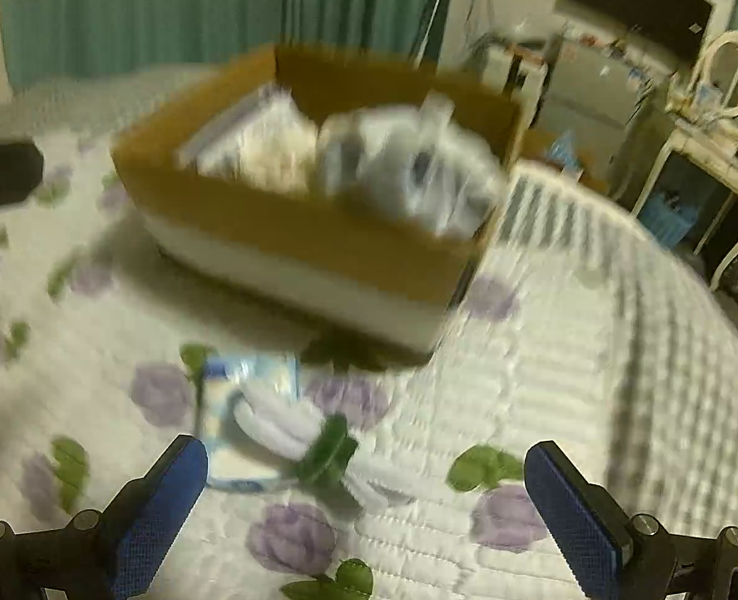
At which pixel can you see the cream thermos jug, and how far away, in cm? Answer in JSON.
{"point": null, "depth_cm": null}
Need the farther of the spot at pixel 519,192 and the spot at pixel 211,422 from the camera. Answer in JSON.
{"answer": "spot at pixel 519,192"}
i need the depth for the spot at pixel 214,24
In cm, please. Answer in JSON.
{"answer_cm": 128.8}
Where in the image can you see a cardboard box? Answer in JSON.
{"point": [306, 224]}
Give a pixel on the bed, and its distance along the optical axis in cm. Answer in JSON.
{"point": [492, 595], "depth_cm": 13.5}
